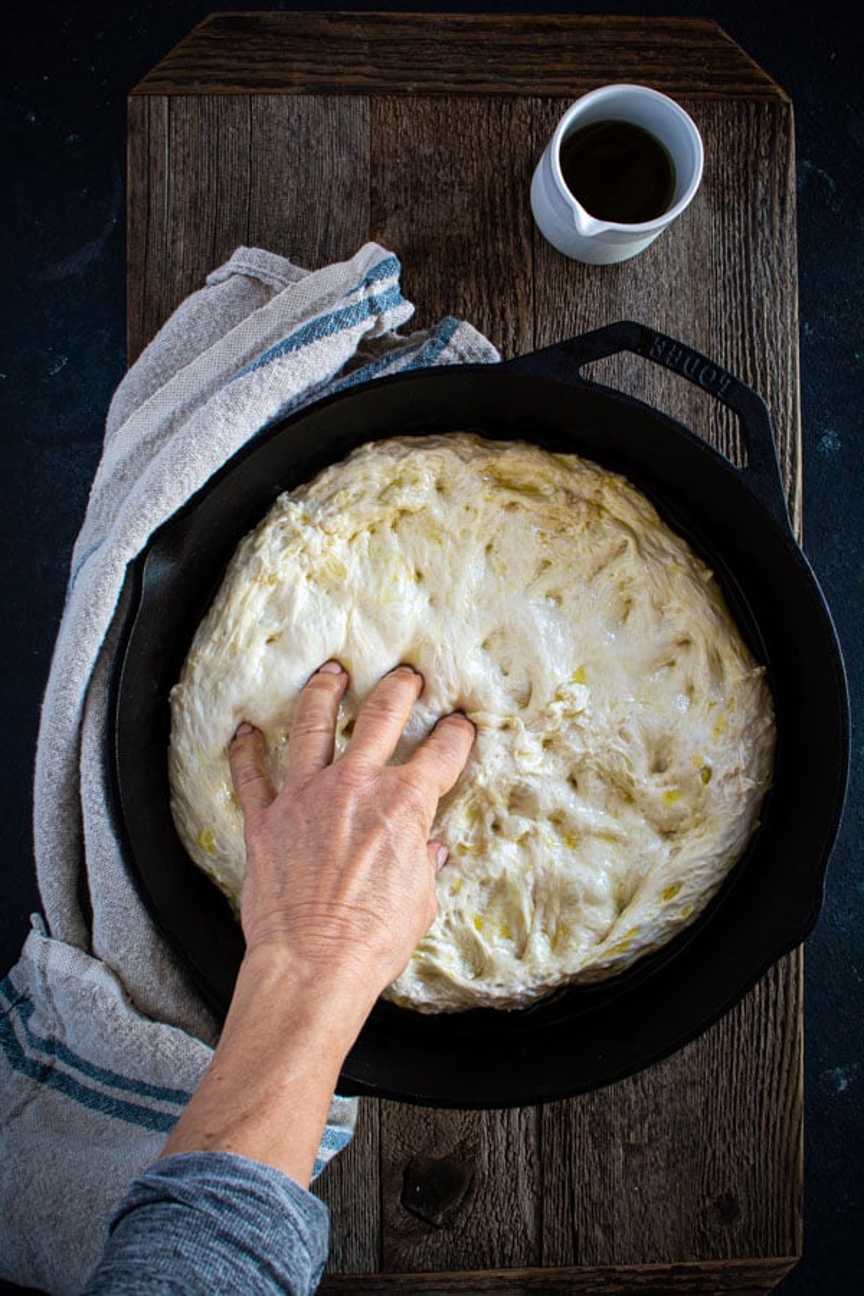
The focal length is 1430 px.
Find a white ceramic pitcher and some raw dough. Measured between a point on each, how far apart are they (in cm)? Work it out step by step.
White ceramic pitcher: at (573, 215), depth ≈ 64.7 cm
Raw dough: at (533, 680), depth ≈ 62.2 cm
Offset across the image ≈ 21.1 cm
Depth offset = 64.7 − 62.2 = 2.5 cm
Total distance = √(offset across the image² + depth offset²) = √(21.1² + 2.5²) = 21.2 cm
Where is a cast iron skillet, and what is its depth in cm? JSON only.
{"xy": [762, 617], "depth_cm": 65.2}
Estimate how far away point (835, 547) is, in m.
0.896
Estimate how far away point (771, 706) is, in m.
0.644
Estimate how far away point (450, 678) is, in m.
0.616
